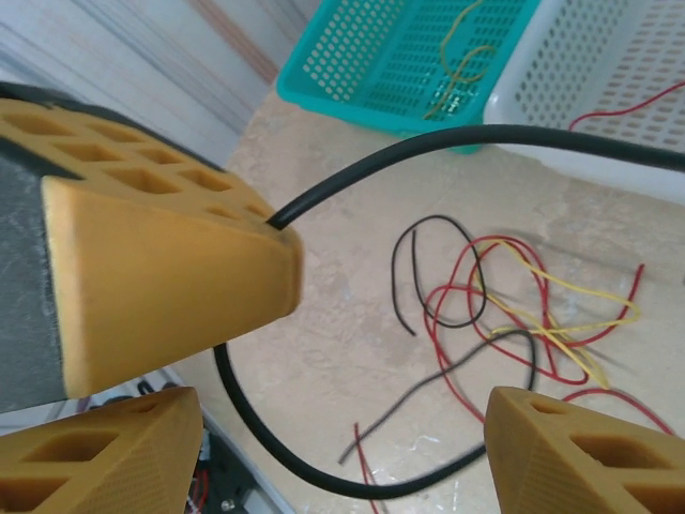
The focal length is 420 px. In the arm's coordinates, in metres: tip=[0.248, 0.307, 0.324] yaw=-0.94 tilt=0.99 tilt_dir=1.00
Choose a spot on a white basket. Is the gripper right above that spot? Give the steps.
White basket: pixel (589, 56)
Spot straight below the gripper: (535, 435)
Offset right in the image ≈ 0.109 m
Offset up in the image ≈ 0.320 m
Image right, in the arm's axes = (cos(yaw), sin(yaw)) = (cos(-0.94), sin(-0.94)) = (0.590, -0.808)
Image up, in the arm's axes = (-sin(yaw), cos(yaw)) = (0.808, 0.590)
Move = offset right × image right + offset up × image up = 0.109 × (0.590, -0.808) + 0.320 × (0.808, 0.590) = (0.323, 0.101) m
Target = tip + move = (0.248, 0.307) + (0.323, 0.101) = (0.571, 0.408) m
Distance to move = √(0.323² + 0.101²) = 0.338 m
Lined up (within 0.02 m)? 0.338 ≥ 0.02, so no
